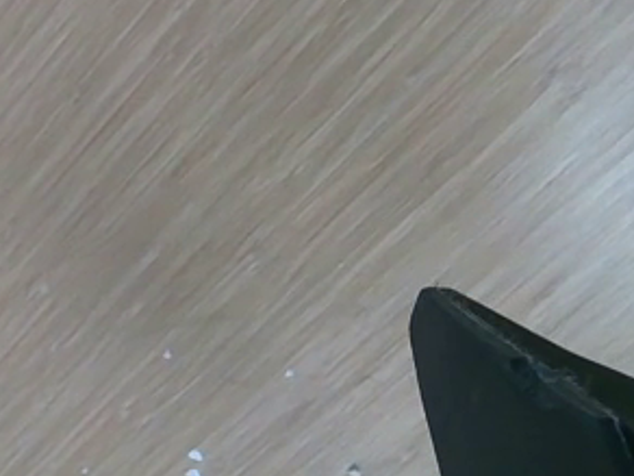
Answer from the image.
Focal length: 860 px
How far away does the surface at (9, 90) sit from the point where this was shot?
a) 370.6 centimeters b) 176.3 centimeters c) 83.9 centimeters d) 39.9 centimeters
d) 39.9 centimeters
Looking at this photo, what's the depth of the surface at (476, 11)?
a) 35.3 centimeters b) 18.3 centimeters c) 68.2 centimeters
a) 35.3 centimeters
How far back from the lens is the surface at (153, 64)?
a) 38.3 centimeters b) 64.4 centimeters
a) 38.3 centimeters
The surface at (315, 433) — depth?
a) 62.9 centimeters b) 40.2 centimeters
b) 40.2 centimeters
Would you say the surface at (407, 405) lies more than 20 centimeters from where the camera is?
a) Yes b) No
a) Yes
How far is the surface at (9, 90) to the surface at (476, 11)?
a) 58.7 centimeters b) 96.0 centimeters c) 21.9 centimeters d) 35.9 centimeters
c) 21.9 centimeters
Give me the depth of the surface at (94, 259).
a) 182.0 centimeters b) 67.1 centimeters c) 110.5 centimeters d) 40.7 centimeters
d) 40.7 centimeters
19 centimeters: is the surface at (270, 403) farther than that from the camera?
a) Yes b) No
a) Yes
